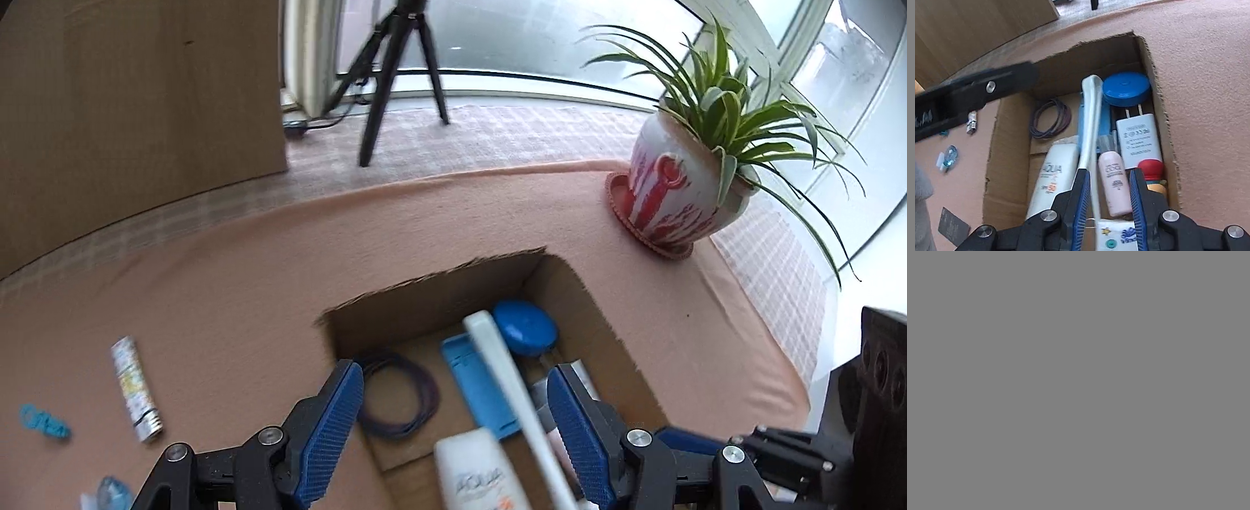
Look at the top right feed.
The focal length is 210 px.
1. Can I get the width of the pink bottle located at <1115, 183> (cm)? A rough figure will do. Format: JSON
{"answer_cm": 2}
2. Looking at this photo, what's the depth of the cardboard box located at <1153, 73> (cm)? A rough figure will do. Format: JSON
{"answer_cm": 18}
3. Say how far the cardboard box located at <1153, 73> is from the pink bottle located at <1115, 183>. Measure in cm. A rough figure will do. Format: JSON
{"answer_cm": 10}
